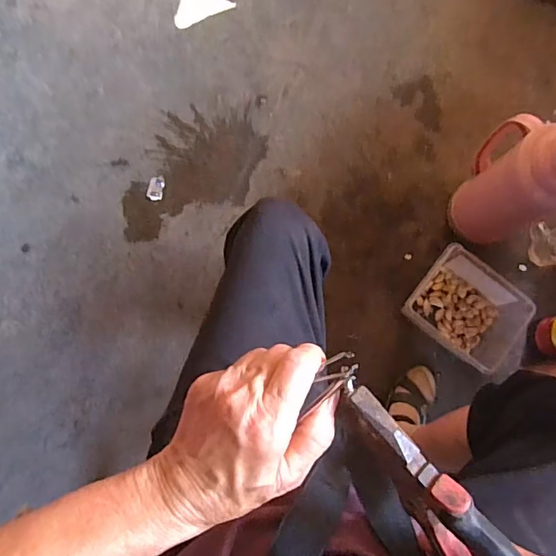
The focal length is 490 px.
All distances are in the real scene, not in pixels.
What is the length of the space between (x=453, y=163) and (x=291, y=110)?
348 mm

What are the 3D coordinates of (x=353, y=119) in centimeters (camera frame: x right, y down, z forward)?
(15.8, -32.2, 98.4)

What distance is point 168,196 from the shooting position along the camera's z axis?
3.198 ft

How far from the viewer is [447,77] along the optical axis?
0.99 metres

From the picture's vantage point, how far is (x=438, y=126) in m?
0.99

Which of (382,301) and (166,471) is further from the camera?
(382,301)

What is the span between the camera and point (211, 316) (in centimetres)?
48.1

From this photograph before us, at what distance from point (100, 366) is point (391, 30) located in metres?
0.89

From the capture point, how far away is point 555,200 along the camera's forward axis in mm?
670

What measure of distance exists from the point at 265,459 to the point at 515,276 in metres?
0.86

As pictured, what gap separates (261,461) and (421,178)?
83.5 cm

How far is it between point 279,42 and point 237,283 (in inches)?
28.24

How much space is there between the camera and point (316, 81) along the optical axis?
3.282 ft

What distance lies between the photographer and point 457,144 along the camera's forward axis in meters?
0.99

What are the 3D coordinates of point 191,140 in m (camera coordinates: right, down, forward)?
(-0.165, -0.273, 0.989)

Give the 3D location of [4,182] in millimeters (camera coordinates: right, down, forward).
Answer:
(-514, -182, 984)

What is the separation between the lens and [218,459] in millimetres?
261

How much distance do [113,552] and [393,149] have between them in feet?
2.91

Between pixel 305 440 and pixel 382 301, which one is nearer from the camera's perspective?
pixel 305 440

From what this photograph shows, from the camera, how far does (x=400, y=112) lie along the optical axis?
98.6 cm
